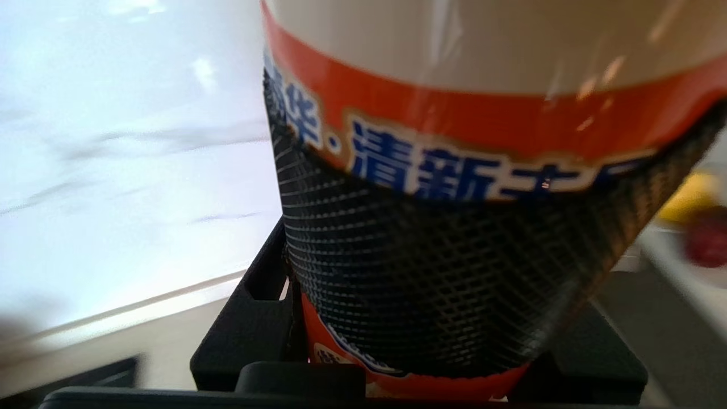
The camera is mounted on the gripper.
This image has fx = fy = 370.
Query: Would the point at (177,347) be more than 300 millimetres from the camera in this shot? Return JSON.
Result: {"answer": true}
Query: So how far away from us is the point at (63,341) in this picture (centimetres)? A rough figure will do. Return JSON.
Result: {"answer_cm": 58}
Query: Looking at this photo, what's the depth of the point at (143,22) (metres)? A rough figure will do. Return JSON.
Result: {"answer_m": 0.31}
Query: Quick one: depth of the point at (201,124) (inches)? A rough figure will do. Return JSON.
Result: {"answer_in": 15}
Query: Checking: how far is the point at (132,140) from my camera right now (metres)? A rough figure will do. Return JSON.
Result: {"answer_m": 0.39}
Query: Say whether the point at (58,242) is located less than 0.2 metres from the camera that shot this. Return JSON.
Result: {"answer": false}
